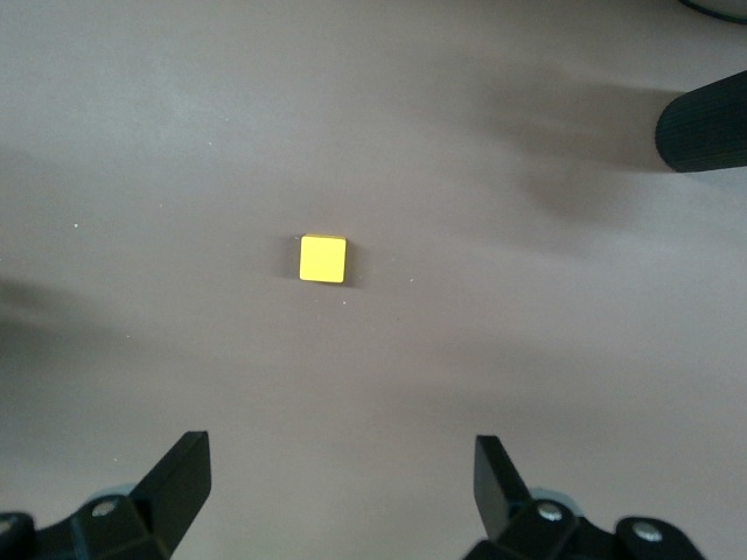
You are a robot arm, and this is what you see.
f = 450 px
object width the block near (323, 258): 5.1 cm
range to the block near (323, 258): 50.9 cm
